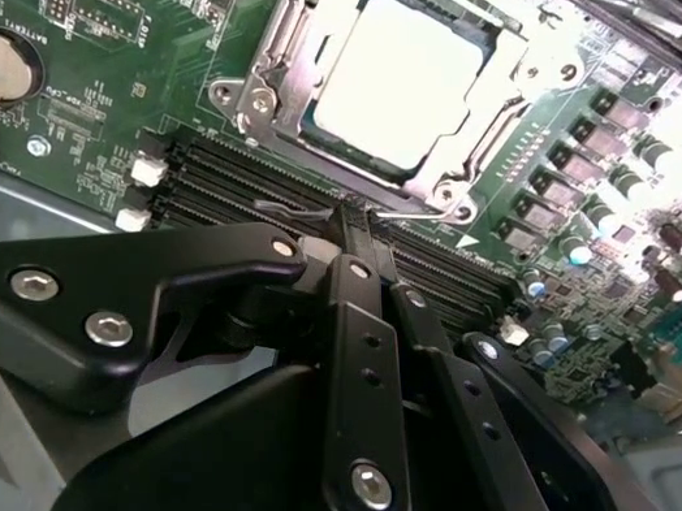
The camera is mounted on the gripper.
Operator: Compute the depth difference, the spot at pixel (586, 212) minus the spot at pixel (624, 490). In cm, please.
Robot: 10.2 cm
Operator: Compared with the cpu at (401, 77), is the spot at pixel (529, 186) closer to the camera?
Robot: no
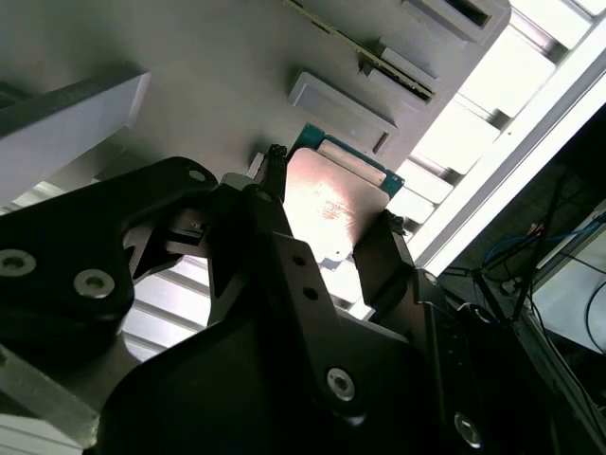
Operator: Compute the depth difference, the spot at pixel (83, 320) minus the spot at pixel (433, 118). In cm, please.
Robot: -13.9 cm
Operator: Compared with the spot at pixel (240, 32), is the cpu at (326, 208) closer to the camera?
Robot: yes
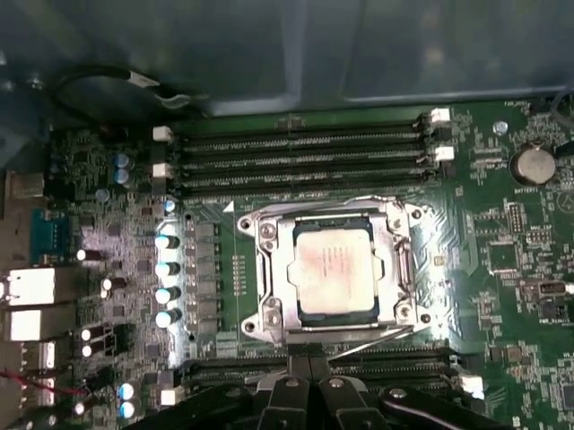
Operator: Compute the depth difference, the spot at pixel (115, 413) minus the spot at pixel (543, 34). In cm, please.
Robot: 4.6 cm
